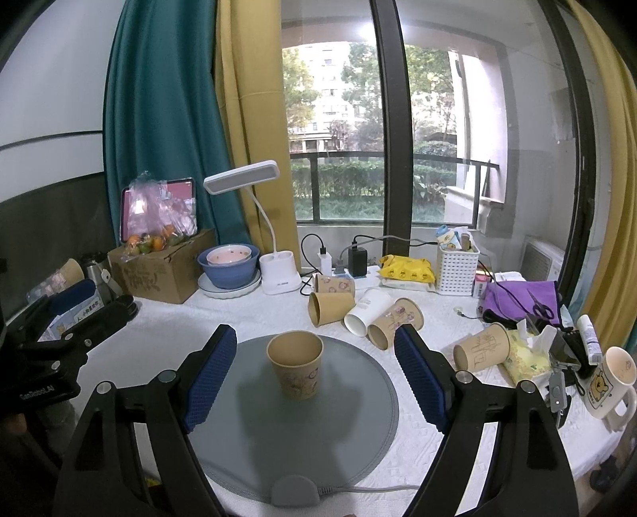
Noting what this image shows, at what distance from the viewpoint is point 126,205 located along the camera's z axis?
1.826 feet

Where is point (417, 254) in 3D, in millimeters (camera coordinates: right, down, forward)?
(310, -17, 703)

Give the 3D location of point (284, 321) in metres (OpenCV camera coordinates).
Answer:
(-0.064, 0.127, 0.502)

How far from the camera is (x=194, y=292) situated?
60.7 cm

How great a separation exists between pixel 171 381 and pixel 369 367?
349mm

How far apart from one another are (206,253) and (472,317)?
67.5 cm

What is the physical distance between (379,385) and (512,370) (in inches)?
8.81

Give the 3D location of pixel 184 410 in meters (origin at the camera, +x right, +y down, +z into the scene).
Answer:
(-0.042, 0.049, 0.060)

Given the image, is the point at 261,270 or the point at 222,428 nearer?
the point at 222,428

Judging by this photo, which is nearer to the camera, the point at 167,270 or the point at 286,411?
the point at 286,411

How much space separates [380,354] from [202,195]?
2.077 ft

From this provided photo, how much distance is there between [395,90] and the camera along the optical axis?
0.51 metres

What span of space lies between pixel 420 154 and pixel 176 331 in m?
2.27

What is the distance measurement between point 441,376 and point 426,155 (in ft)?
7.75

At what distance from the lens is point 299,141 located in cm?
176.1

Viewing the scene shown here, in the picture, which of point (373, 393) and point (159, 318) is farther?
point (159, 318)

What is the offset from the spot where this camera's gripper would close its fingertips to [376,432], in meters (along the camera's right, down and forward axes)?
(0.076, 0.182, 0.120)

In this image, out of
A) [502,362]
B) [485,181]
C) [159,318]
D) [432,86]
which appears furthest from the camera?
[485,181]

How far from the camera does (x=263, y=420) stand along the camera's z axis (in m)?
0.27

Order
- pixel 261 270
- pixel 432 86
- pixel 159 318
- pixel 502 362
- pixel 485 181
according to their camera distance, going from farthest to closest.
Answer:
pixel 485 181 → pixel 432 86 → pixel 261 270 → pixel 159 318 → pixel 502 362

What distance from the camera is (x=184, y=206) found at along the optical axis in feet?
2.00

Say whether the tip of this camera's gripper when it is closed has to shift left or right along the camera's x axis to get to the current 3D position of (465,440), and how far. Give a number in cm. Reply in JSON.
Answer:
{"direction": "right", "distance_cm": 4.0}

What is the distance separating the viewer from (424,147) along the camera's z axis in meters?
1.93

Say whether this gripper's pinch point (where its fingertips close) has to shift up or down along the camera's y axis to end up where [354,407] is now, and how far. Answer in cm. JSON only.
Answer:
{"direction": "down", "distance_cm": 16.6}

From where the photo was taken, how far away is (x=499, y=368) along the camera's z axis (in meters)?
0.30

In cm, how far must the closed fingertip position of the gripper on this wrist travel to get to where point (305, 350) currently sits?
21.9

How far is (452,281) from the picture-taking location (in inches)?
20.51
